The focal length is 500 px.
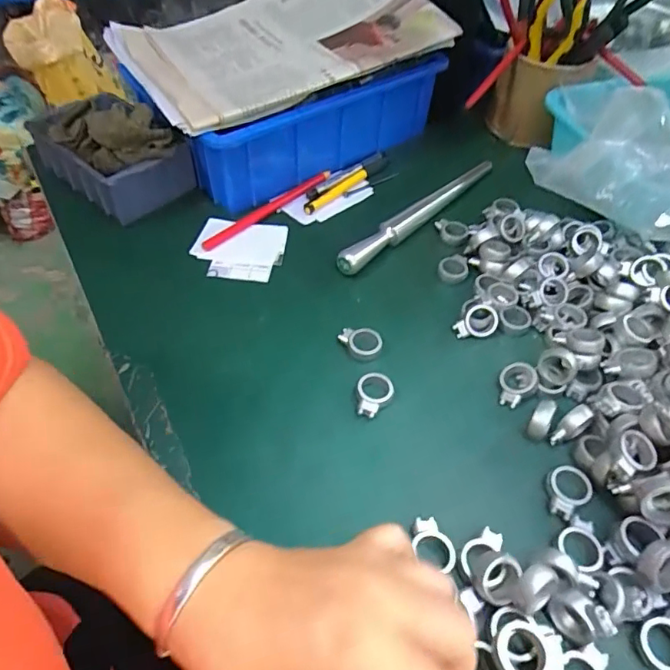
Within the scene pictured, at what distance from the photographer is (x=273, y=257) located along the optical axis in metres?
0.452

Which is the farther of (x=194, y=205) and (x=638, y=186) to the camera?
(x=194, y=205)

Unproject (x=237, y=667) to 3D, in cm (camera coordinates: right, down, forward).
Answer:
(-3.6, 12.3, 18.6)

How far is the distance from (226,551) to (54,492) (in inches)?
3.28

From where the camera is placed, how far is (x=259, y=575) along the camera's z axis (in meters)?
0.204

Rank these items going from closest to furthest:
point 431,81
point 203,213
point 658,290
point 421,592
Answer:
point 421,592
point 658,290
point 203,213
point 431,81

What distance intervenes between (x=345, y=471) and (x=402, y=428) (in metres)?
0.053

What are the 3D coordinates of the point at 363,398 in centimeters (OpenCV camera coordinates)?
(2.0, 4.4, 35.1)

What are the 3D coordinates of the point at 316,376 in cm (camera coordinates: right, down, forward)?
(-1.3, 3.1, 37.4)

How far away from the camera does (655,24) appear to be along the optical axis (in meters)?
0.705

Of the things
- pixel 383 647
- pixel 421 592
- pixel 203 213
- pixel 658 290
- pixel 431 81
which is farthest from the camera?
pixel 431 81

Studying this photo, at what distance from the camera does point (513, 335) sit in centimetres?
40.3

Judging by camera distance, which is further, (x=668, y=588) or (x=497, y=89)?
(x=497, y=89)

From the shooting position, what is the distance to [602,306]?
395 millimetres

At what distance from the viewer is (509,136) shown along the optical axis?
0.587m

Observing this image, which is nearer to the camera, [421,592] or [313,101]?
[421,592]

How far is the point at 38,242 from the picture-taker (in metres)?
1.688

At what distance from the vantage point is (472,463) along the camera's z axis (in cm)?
33.6

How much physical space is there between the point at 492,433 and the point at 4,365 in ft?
0.973

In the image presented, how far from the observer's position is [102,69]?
6.806 feet

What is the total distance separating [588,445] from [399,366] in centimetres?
13.9

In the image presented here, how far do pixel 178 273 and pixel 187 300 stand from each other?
35mm

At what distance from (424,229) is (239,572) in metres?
0.360
